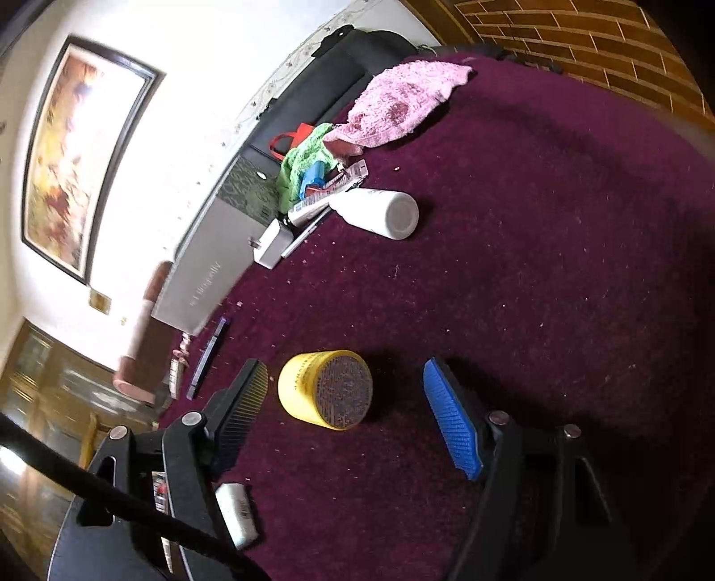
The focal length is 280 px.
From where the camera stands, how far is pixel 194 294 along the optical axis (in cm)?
39.4

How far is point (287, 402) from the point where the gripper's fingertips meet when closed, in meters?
0.035

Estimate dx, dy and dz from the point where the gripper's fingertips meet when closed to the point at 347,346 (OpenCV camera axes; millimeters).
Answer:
(1, -4, 39)

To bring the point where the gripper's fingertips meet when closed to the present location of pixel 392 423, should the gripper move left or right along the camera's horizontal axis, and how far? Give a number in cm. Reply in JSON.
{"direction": "right", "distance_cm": 2.2}

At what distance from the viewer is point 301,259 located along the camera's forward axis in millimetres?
267

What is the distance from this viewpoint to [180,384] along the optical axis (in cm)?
44.8

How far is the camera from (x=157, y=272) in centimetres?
160.0

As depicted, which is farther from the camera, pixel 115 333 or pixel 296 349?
pixel 115 333

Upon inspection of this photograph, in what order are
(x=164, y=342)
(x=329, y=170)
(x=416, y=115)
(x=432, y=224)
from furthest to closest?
(x=164, y=342), (x=329, y=170), (x=416, y=115), (x=432, y=224)

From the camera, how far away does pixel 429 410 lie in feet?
0.362

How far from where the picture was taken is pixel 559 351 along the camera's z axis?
7.8cm

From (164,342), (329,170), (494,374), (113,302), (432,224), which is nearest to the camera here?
(494,374)

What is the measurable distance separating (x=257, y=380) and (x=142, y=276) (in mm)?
2287

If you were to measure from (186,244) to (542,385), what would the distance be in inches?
15.59

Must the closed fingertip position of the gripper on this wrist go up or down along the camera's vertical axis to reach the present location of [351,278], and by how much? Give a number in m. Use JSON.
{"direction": "up", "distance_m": 0.047}

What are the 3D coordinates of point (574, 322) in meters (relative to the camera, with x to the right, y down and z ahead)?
(0.088, 0.011, 0.077)

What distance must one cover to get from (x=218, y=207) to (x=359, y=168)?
0.177 meters

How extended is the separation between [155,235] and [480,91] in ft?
6.606

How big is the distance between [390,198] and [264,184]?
0.321m

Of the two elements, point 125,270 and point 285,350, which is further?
point 125,270

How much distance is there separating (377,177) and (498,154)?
116 millimetres

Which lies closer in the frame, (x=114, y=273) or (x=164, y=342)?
(x=164, y=342)

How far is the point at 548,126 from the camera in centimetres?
10.8

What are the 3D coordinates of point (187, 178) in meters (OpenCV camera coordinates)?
(-0.942, -0.701, 1.367)

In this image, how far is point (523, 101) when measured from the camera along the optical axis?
0.412 ft

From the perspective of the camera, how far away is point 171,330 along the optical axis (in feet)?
4.752

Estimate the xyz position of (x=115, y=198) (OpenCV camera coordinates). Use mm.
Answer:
(-1535, -642, 1291)
